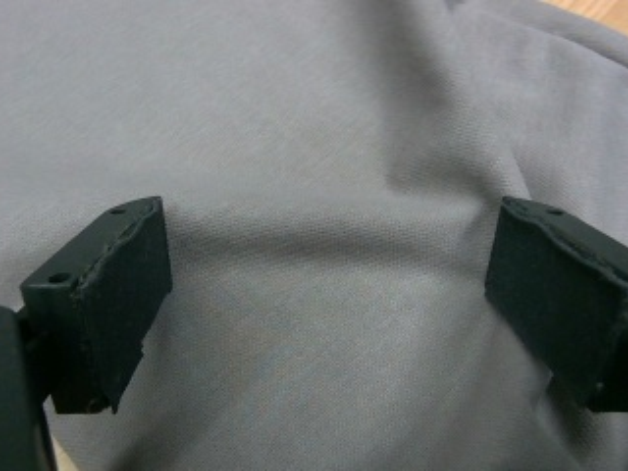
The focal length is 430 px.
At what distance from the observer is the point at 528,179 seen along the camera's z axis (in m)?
0.134

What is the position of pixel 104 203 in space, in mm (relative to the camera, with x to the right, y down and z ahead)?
(-57, -9, 114)

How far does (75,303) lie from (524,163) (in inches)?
5.16

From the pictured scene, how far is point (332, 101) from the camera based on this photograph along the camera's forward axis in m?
0.147

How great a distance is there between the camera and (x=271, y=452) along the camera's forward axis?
0.095m

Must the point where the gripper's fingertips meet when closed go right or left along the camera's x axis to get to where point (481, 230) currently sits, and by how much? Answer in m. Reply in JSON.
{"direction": "right", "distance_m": 0.040}

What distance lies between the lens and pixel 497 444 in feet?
0.321

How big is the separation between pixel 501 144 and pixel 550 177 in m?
0.022

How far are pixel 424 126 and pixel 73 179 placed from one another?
0.353 ft

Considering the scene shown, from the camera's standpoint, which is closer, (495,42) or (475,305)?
(475,305)

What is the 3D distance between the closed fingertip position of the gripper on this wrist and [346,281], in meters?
0.011

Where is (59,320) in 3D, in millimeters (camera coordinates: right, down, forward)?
(-42, 14, 69)

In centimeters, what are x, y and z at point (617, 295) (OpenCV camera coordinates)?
(5.1, 1.0, 7.2)

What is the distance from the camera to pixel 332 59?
0.158 metres

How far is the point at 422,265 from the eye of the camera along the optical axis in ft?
0.383

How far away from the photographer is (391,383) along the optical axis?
0.333 feet

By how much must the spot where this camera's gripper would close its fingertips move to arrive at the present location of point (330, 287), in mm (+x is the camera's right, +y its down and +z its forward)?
(-2, 12, 2)

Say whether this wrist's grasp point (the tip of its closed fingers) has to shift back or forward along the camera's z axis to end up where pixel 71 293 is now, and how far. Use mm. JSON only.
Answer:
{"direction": "back", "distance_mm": 44}

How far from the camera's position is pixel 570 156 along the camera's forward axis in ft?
0.453

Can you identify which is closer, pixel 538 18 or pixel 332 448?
pixel 332 448

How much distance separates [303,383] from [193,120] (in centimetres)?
9.1

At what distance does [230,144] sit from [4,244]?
0.068 meters

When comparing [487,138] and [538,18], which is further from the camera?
[538,18]

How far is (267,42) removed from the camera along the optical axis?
6.32 inches

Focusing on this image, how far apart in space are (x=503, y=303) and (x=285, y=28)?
5.00 inches
